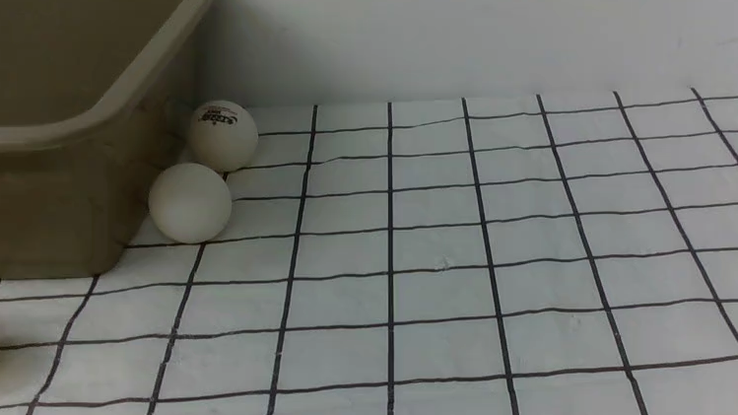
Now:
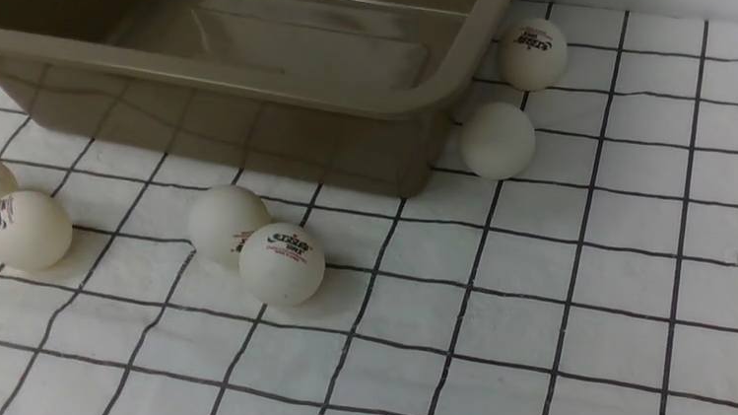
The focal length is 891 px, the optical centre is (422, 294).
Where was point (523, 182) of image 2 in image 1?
[227, 242]
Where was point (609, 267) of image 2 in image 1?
[322, 293]
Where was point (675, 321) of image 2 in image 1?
[393, 324]
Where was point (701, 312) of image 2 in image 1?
[417, 312]
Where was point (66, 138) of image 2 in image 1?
out of view
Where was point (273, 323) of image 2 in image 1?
out of view
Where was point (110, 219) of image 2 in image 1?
out of view
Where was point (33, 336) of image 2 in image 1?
out of view
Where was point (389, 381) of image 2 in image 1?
out of view
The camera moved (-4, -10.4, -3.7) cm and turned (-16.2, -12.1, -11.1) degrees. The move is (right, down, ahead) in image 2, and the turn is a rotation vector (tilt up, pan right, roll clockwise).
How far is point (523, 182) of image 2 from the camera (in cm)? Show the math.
In image 1: (227, 242)
Lens distortion: small
Without the rotation = (227, 242) rotated by (16.2, 12.1, 11.1) degrees = (452, -38)
Shift in y = -38 − 182 = -220 px
Pixels from centre = -38 − 294 = -332 px
Depth = (focal length × move down − pixels from centre × move ahead) / shift = (891 × (-10.4) − (-332) × (-3.7)) / (-220) = (-9266.4 − 1228.4) / (-220) = -10494.8 / (-220) = 47.7 cm
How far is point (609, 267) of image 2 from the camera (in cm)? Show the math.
In image 1: (322, 293)
Lens distortion: small
Without the rotation = (322, 293) rotated by (16.2, 12.1, 11.1) degrees = (538, 33)
Shift in y = 33 − 267 = -234 px
Pixels from centre = 33 − 294 = -261 px
Depth = (focal length × move down − pixels from centre × move ahead) / shift = (891 × (-10.4) − (-261) × (-3.7)) / (-234) = (-9266.4 − 965.7) / (-234) = -10232.1 / (-234) = 43.7 cm
